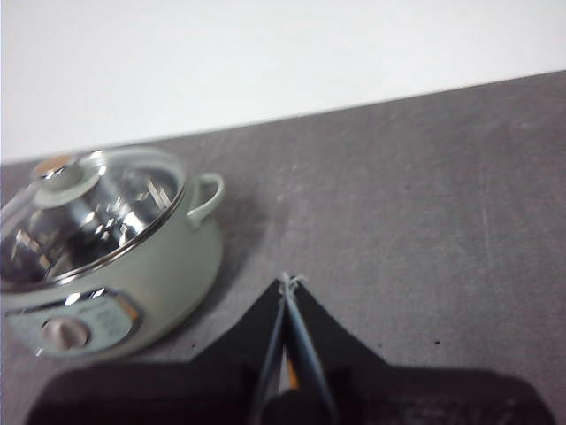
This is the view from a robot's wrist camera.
The pot at [110, 274] lands on which side, right or left, if the image is flipped top-to-bottom?
left
Sweeping left in the camera image, does the gripper travel toward or away from the lid at [101, 212]?
toward
